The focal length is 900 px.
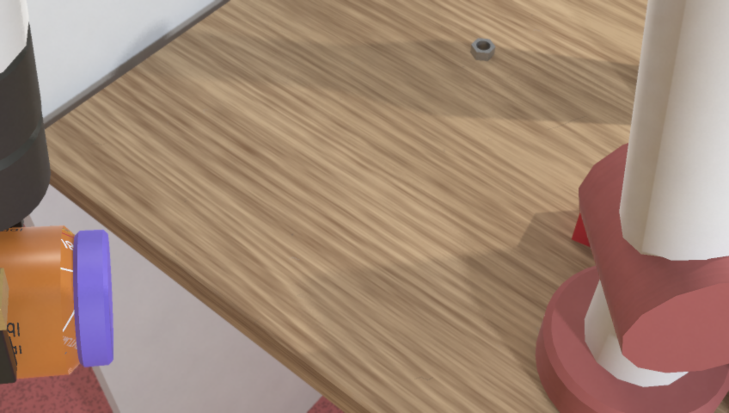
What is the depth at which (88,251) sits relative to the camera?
16.17 inches

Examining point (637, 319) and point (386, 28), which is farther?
point (386, 28)

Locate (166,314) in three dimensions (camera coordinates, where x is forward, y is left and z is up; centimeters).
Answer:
(93.8, 20.7, -11.3)

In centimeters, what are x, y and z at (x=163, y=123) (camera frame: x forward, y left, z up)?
(64.5, 14.4, 6.0)

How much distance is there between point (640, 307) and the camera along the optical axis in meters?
0.396

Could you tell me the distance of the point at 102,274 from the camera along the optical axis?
0.405 m

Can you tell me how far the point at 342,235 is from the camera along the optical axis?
23.03 inches

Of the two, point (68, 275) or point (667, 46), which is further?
point (68, 275)

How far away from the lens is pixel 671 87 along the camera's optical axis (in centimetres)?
32.2

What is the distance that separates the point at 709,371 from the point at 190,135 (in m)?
0.373

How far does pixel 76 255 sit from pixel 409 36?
0.375 m

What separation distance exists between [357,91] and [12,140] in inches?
14.98

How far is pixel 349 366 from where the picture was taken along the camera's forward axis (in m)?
0.526

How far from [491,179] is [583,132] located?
0.271 ft

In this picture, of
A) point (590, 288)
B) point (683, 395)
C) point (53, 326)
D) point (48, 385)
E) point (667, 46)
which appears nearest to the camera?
point (667, 46)

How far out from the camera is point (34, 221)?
2.312ft

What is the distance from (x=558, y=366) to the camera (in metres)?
0.490
